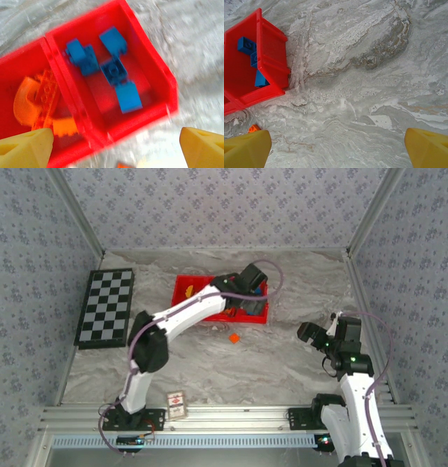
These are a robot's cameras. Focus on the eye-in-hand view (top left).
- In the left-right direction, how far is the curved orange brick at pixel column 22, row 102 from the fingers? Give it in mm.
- I'd say 150 mm left.
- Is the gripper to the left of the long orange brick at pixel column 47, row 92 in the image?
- No
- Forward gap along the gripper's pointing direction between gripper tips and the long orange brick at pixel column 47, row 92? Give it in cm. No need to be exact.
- About 13 cm along the axis.
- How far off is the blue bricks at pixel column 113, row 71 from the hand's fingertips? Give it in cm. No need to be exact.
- roughly 13 cm
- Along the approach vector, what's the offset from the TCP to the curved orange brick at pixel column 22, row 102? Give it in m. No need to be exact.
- Looks like 0.11 m.
